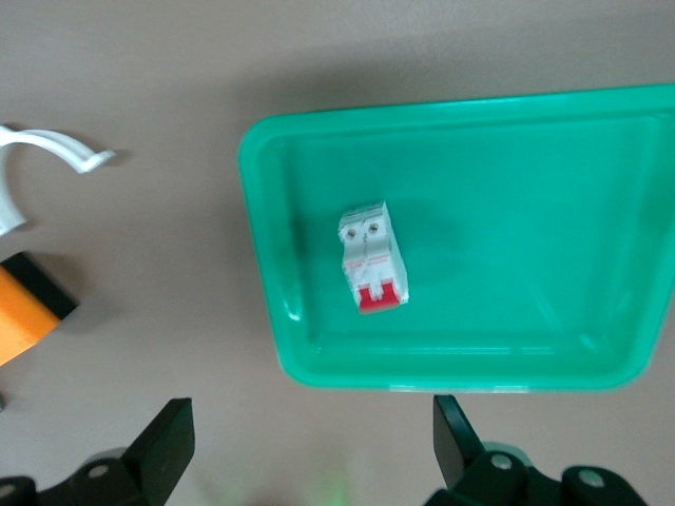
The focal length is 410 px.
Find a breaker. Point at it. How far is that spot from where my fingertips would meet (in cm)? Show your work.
Where the fingertips would meet: at (313, 403), depth ≈ 16.4 cm
Breaker: at (371, 258), depth ≈ 29.7 cm
Ahead = object depth − fingertip depth = 29.7 − 16.4 = 13.3 cm
Right of the fingertips ≈ 3.4 cm
Down from the fingertips ≈ -5.7 cm
Straight-line distance = √(ahead² + right² + down²) = √(13.3² + 3.4² + (-5.7)²) = 14.9 cm
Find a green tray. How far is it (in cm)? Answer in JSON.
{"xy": [258, 212], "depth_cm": 33.1}
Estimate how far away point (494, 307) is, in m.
0.380
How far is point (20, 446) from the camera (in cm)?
57.0
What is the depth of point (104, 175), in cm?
36.1
